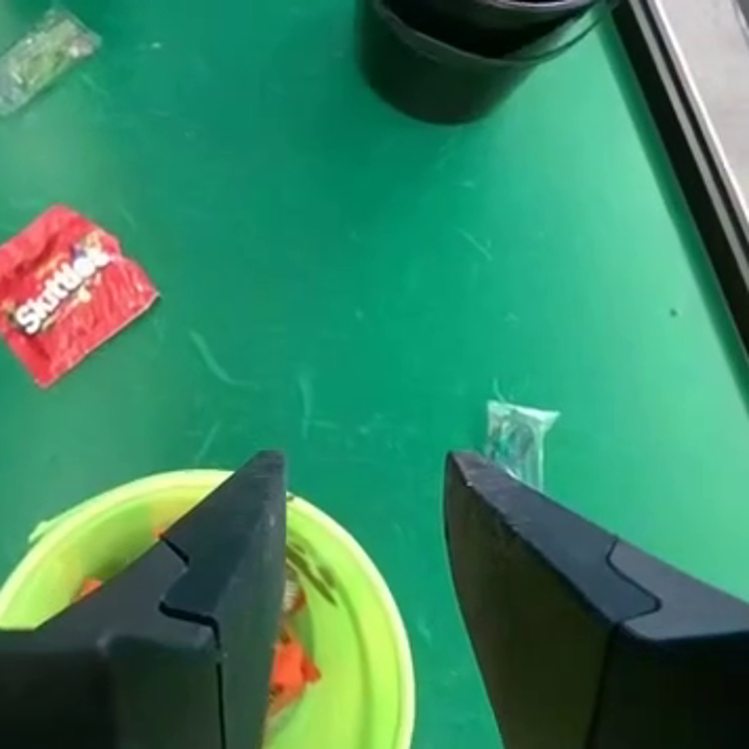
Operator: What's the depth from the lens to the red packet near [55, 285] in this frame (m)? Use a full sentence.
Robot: From the lens, the red packet near [55, 285] is about 0.358 meters away.
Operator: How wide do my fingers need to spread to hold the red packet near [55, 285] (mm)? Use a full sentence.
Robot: The span of the red packet near [55, 285] from edge to edge is 77 millimeters.
